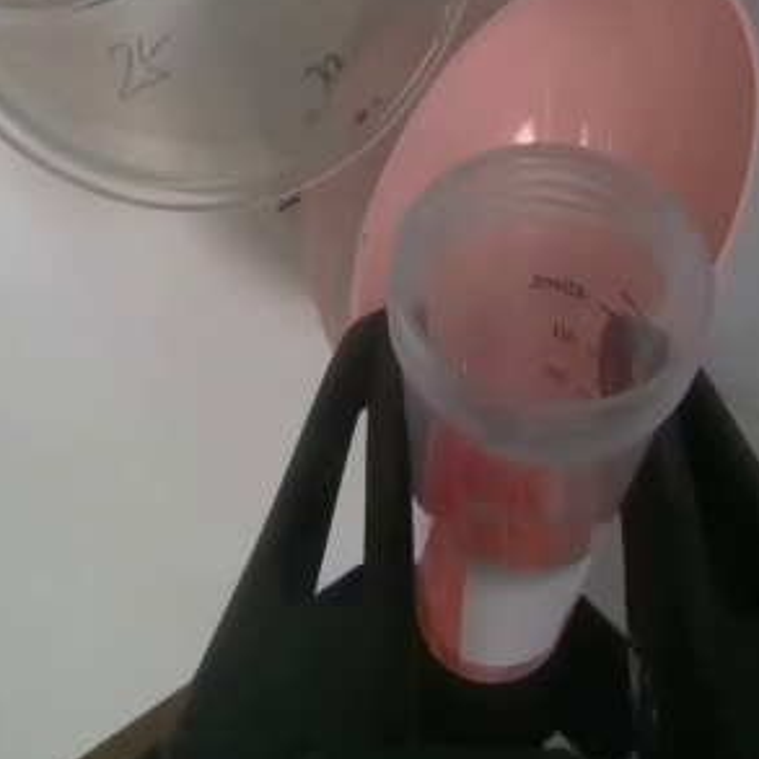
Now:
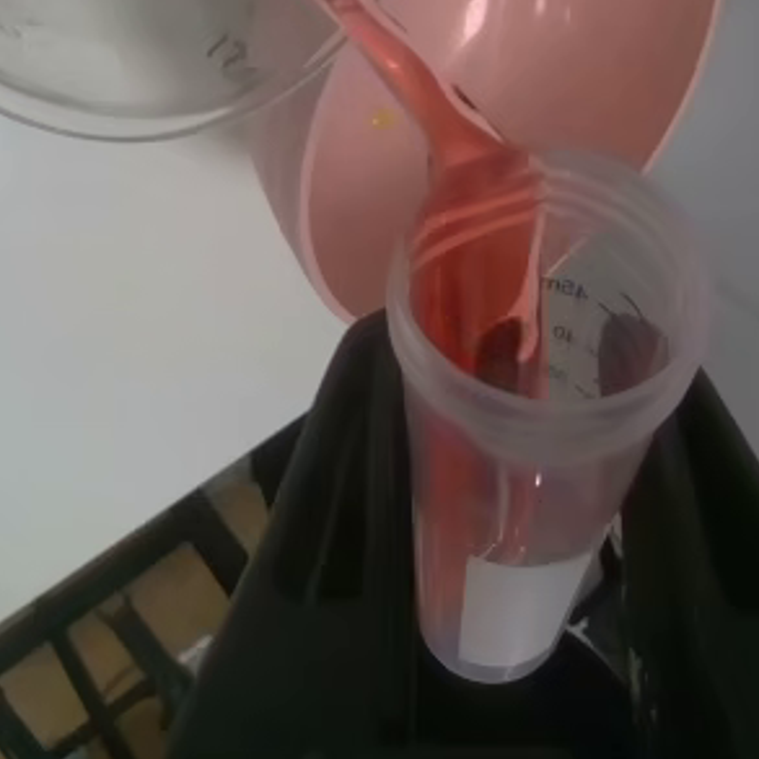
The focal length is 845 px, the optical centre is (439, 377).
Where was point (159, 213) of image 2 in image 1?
[217, 340]
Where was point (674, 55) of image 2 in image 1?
[719, 175]
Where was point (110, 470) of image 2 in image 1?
[159, 611]
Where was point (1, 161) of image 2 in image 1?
[68, 283]
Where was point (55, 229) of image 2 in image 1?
[116, 352]
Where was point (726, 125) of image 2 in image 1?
out of view
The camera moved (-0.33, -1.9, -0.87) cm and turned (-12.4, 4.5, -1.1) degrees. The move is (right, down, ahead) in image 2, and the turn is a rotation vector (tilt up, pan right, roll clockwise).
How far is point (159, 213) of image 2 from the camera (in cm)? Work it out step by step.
Match in image 1: (217, 340)
Lens distortion: small
Corrected for the turn = (217, 340) rotated by (12.4, -4.5, 1.1) degrees = (138, 143)
Shift in y = 143 − 213 = -70 px
Pixels from centre = 143 − 377 = -234 px
Depth = (focal length × move down − pixels from centre × move ahead) / shift = (845 × (-1.9) − (-234) × (-0.87)) / (-70) = (-1605.5 − 203.58) / (-70) = -1809.08 / (-70) = 25.8 cm
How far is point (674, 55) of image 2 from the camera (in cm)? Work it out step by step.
Match in image 1: (719, 175)
Lens distortion: small
Corrected for the turn = (719, 175) rotated by (12.4, -4.5, 1.1) degrees = (671, -19)
Shift in y = -19 − 55 = -74 px
Pixels from centre = -19 − 377 = -396 px
Depth = (focal length × move down − pixels from centre × move ahead) / shift = (845 × (-1.9) − (-396) × (-0.87)) / (-74) = (-1605.5 − 344.52) / (-74) = -1950.02 / (-74) = 26.4 cm
